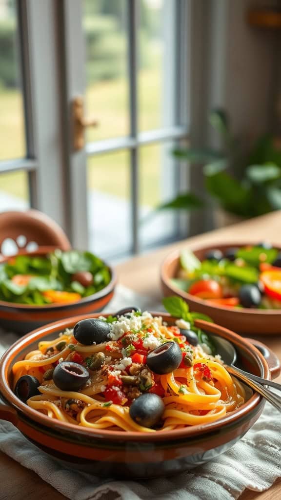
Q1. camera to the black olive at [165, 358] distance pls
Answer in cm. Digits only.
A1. 77.8

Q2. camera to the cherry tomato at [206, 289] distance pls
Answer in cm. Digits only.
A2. 106.7

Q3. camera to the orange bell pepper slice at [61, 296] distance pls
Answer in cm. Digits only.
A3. 104.7

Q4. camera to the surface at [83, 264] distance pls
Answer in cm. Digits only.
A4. 110.3

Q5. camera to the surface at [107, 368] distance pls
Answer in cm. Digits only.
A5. 80.0

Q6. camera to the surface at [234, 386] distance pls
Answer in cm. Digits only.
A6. 82.6

